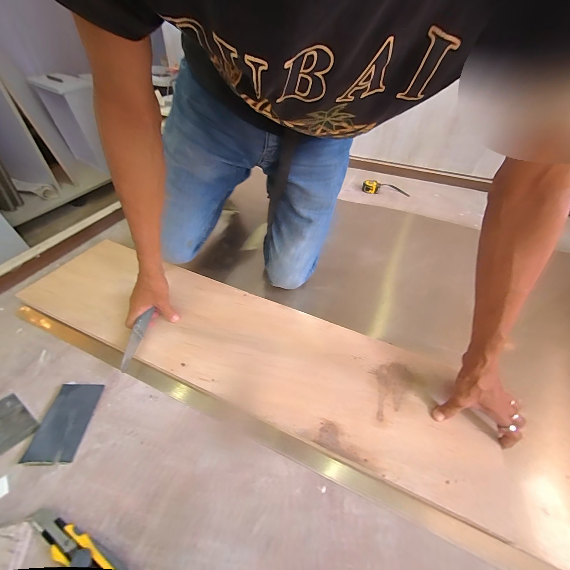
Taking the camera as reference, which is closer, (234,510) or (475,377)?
(234,510)

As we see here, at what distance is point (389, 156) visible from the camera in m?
1.32

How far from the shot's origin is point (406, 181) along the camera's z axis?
48.27 inches

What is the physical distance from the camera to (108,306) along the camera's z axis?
55.6cm

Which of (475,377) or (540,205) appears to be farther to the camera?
(475,377)

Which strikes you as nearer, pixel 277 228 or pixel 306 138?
pixel 306 138

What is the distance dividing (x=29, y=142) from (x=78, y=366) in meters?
1.67

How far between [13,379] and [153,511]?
1.159ft

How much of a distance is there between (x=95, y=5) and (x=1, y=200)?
1555 millimetres

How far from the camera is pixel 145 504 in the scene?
13.61 inches

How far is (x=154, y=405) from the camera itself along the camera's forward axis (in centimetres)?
43.6

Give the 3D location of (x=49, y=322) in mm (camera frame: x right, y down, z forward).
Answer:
(-491, 78, 523)

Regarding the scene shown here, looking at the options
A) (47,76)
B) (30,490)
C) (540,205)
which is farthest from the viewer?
(47,76)

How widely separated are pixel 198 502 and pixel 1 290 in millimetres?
636

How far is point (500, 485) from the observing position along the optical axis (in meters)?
0.38

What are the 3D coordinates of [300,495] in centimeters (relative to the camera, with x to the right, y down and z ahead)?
(2.2, 30.1, 36.7)

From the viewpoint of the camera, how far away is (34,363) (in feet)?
1.54

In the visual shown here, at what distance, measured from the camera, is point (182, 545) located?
12.68 inches

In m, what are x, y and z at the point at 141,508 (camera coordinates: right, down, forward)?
(-0.194, 0.302, 0.343)

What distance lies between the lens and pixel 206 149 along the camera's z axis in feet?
1.45

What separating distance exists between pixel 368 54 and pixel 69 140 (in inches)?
91.35

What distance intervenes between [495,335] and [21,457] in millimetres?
705

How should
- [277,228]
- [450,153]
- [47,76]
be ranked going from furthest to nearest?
[47,76], [450,153], [277,228]
